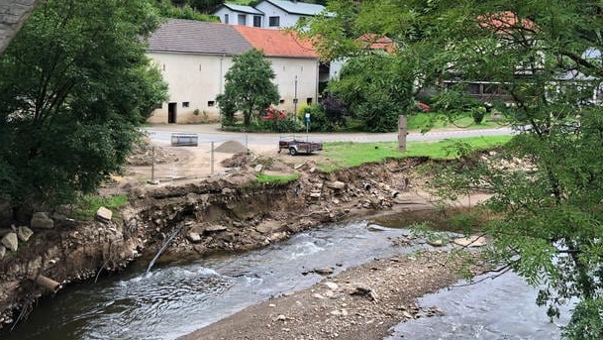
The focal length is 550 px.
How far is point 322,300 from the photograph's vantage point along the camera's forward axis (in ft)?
44.5

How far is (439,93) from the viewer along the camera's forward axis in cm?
701

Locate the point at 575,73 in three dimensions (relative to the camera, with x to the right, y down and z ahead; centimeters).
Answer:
(367, -128, 726)

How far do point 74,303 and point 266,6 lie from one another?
47.8m

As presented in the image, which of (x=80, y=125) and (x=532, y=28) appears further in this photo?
(x=80, y=125)

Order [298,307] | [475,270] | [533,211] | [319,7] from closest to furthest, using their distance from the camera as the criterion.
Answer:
[533,211] < [298,307] < [475,270] < [319,7]

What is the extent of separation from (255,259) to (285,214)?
12.8 ft

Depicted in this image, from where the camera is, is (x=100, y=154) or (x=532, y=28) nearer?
(x=532, y=28)

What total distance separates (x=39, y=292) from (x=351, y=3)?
10157mm

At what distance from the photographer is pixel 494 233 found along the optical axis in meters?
6.45

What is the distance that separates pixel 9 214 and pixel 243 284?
6.31 meters

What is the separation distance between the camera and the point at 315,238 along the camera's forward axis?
63.9 ft

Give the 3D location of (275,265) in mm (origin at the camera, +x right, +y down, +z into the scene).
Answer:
(-768, 2855, 16689)

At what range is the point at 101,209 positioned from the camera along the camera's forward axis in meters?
16.1

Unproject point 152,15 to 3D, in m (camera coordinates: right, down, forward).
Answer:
(-4.23, -4.41, 15.89)

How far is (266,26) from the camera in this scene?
2236 inches

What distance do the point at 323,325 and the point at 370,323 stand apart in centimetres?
112

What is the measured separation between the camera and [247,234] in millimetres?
19096

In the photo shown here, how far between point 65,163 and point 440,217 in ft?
46.9

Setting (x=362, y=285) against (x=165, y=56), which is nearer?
(x=362, y=285)

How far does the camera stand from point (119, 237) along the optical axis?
635 inches

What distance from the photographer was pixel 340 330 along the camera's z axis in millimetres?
12162

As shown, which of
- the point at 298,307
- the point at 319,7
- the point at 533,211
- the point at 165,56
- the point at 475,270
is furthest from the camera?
the point at 319,7
